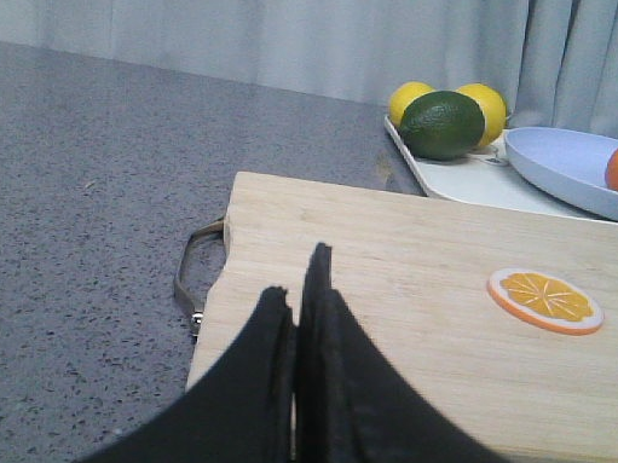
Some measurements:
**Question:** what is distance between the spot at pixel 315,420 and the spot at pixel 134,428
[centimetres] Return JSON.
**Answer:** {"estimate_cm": 13.6}

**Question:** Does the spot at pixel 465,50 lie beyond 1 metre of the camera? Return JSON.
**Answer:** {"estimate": false}

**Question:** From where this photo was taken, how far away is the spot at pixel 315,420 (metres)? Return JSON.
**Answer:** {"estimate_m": 0.092}

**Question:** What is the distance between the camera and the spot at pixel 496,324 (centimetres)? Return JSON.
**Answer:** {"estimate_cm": 28.8}

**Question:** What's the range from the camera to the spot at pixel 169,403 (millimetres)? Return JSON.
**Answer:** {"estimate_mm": 222}

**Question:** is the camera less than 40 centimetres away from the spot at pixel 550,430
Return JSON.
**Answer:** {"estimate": true}

